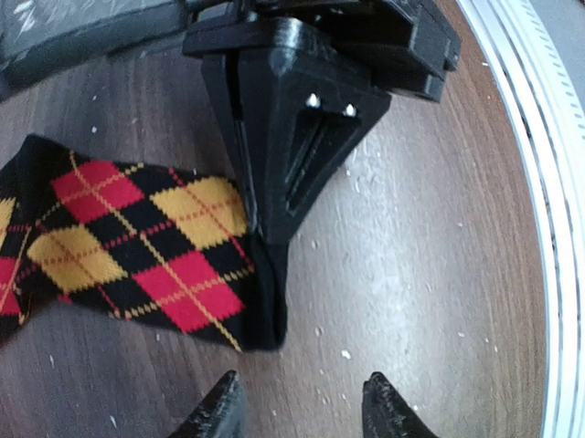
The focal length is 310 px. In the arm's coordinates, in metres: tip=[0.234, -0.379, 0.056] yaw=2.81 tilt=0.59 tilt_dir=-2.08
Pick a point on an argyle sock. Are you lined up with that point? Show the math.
Argyle sock: pixel (139, 242)
Going straight down, the gripper lands at: (291, 352)
Error right in the image ~ -0.074 m
Error up in the image ~ 0.051 m
Image right, in the arm's axes = (cos(yaw), sin(yaw)) = (cos(2.81), sin(2.81)) = (-0.946, 0.326)
Image up, in the arm's axes = (-sin(yaw), cos(yaw)) = (-0.326, -0.946)
Move = error right * image right + error up * image up = -0.074 * (-0.946, 0.326) + 0.051 * (-0.326, -0.946) = (0.053, -0.072) m
Goal = tip + move = (0.234, -0.379) + (0.053, -0.072) = (0.287, -0.451) m
Length of the move = sqrt(0.053**2 + (-0.072)**2) = 0.089 m
Lined up (within 0.02 m)? 0.089 >= 0.02, so no
